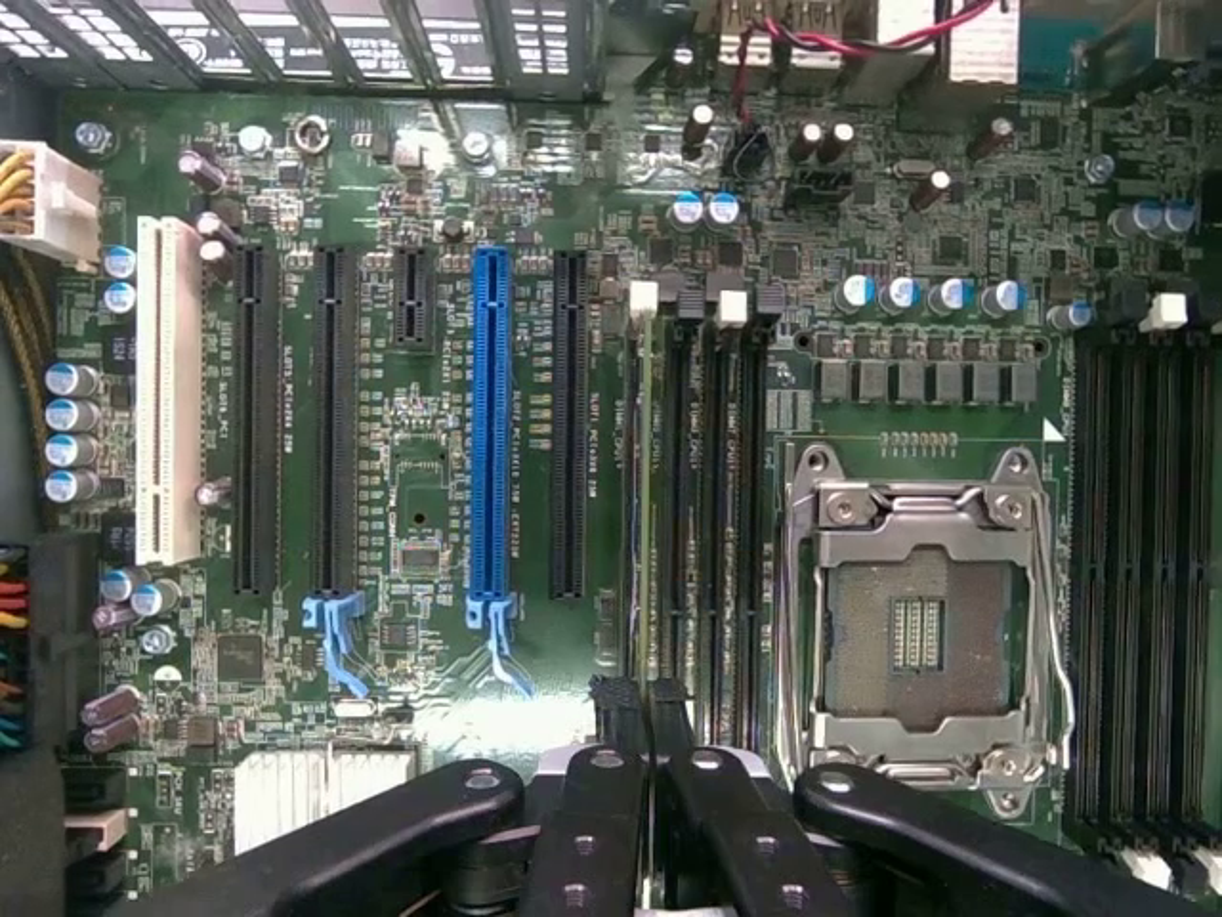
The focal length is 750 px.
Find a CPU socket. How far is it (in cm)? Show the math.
Position in the image: (919, 639)
Edges: (776, 627), (1058, 633)
Span in pixels = √((1058 − 776)² + (633 − 627)²) = 282 px
True span ≈ 7.7 cm
Depth = focal length × true span ÷ span in pixels = 750 × 7.7 ÷ 282 = 20.5 cm
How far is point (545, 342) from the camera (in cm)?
20.1
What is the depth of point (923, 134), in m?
0.204
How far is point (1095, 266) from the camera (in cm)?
20.7
